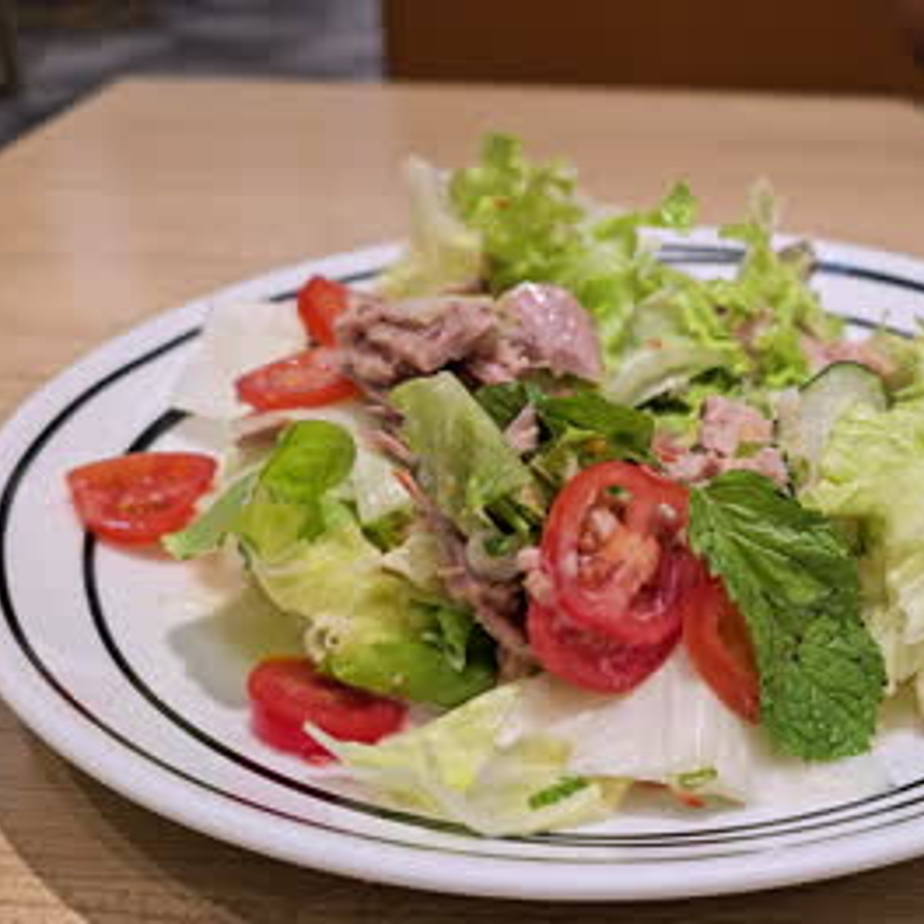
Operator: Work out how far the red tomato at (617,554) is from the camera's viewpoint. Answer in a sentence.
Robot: The camera is 35.2cm from the red tomato at (617,554).
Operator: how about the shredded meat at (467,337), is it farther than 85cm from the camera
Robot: No.
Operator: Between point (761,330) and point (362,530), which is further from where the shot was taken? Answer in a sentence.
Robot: Point (761,330) is farther.
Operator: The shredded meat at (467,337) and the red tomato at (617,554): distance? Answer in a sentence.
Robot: The distance is about 7.0cm.
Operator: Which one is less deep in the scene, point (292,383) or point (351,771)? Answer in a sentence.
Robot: I'd say point (351,771).
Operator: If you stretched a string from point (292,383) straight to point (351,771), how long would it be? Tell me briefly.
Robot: About 11.4cm, straight-line.
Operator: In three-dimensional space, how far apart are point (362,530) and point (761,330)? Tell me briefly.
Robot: approx 11.2cm
